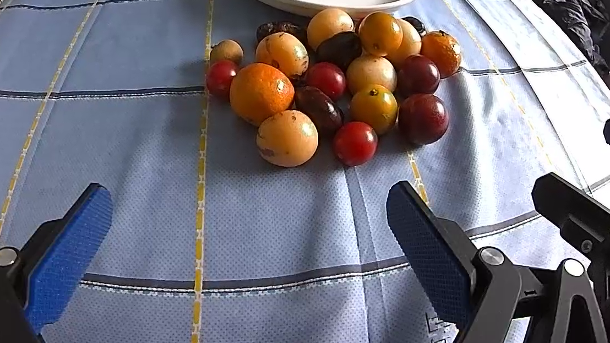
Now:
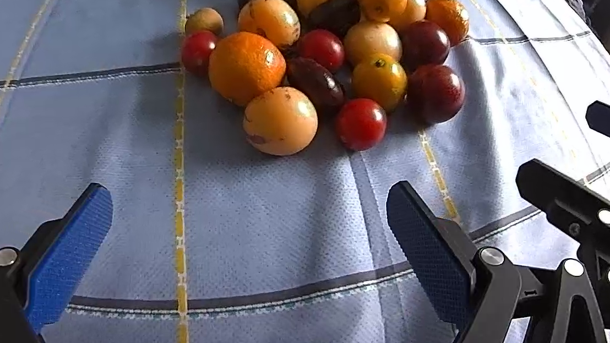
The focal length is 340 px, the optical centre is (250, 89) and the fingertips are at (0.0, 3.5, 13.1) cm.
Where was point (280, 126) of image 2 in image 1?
[287, 142]
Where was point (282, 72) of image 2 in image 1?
[291, 98]
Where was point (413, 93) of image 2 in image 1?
[403, 118]
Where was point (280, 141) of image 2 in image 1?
[286, 154]
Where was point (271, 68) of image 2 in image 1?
[282, 94]
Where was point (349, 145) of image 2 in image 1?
[345, 161]
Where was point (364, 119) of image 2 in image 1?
[358, 139]
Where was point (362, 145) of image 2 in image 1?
[356, 161]
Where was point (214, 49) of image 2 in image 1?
[235, 76]
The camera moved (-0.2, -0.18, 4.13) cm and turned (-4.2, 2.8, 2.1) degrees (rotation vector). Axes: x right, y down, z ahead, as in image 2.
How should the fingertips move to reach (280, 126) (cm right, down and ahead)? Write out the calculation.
Same point in image 1: (287, 142)
Lens distortion: too large to triangulate
Estimated depth ≈ 17.8 cm
Right of the camera = (x - centre x) * depth / focal length = (280 - 250) * 17.8 / 340 = 1.6 cm
Down from the camera = (y - centre y) * depth / focal length = (126 - 89) * 17.8 / 340 = 1.9 cm
From the fingertips = (right, down, depth) - fingertips = (1.6, 1.9, 17.8) - (0.0, 3.5, 13.1) = (1.6, -1.6, 4.7) cm
Would closing now pinch that exact spot? no
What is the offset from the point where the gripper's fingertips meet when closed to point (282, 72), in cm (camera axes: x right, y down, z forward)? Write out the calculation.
Same point in image 1: (291, 98)
Lens distortion: small
Without the rotation = (291, 98) rotated by (4.2, -2.8, -2.1) degrees = (274, 72)
Parallax in x = 274 - 282 = -8 px, too small to triangulate
Estimated depth ≈ 20.2 cm
Right of the camera = (x - centre x) * depth / focal length = (282 - 250) * 20.2 / 340 = 1.9 cm
Down from the camera = (y - centre y) * depth / focal length = (72 - 89) * 20.2 / 340 = -1.0 cm
From the fingertips = (right, down, depth) - fingertips = (1.9, -1.0, 20.2) - (0.0, 3.5, 13.1) = (1.9, -4.5, 7.1) cm
Would closing now pinch that exact spot? no
